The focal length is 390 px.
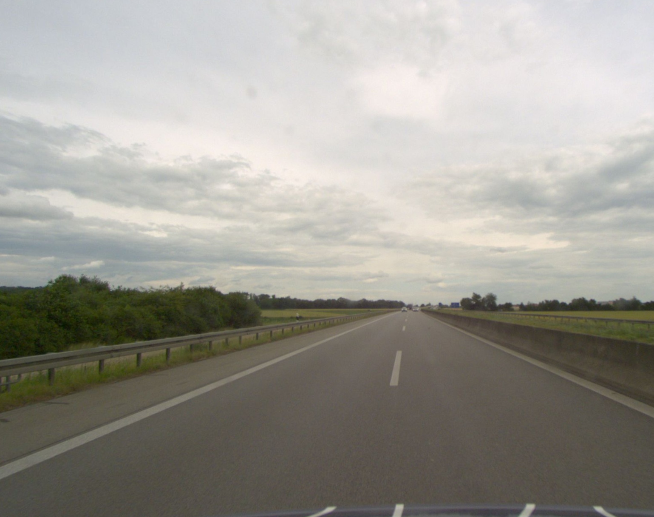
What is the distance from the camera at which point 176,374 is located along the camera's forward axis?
36.1 ft

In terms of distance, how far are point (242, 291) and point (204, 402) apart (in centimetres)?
6188

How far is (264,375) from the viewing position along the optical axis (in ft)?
32.9

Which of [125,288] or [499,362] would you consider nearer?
[499,362]

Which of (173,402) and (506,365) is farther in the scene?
(506,365)

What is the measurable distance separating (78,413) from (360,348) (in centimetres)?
991

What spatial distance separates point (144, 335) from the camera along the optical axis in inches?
1691

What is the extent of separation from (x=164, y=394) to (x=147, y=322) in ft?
126

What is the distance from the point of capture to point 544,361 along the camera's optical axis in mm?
9320

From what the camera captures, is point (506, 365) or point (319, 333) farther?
point (319, 333)

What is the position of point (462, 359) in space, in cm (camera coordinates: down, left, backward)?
(303, -418, -1104)

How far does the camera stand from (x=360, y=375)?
9.25 metres

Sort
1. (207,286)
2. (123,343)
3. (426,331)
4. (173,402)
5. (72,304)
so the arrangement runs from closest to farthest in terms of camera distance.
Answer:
(173,402), (426,331), (72,304), (123,343), (207,286)

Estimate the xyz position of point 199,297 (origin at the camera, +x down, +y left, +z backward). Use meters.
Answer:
(5.61, 16.67, -56.85)

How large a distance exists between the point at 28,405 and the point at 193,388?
2.60m

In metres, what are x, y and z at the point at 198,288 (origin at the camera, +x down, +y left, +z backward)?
(5.08, 19.54, -66.67)

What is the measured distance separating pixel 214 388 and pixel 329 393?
2.71 meters

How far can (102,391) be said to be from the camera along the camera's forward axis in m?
9.04

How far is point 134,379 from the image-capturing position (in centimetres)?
1016

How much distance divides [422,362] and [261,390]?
4.88 m

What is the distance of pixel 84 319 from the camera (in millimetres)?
36253

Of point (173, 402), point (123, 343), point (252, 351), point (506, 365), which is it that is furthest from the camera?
point (123, 343)

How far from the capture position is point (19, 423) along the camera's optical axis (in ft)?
22.3
